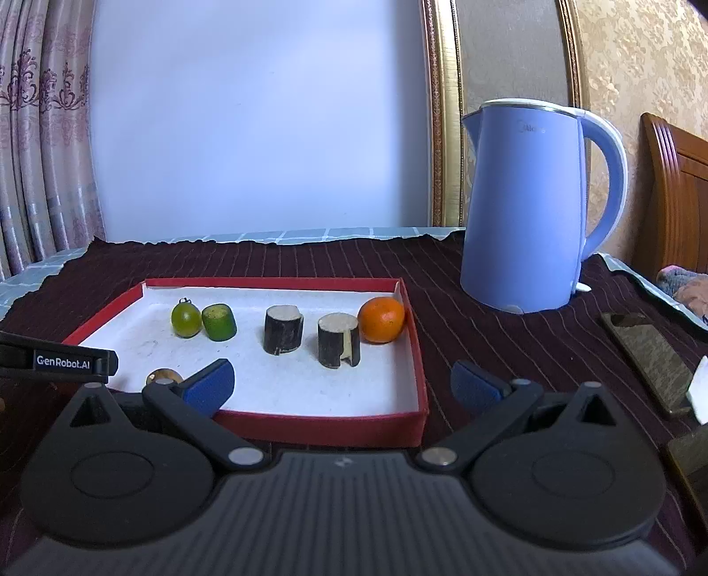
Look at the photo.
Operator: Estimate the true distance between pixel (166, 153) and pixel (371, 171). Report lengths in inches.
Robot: About 25.9 inches
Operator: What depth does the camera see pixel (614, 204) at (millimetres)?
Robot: About 273 millimetres
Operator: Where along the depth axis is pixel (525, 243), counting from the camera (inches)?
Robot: About 11.9 inches
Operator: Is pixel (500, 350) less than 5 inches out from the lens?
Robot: No
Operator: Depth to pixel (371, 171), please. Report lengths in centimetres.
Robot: About 82.8 centimetres
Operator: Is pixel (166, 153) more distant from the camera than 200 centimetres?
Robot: No
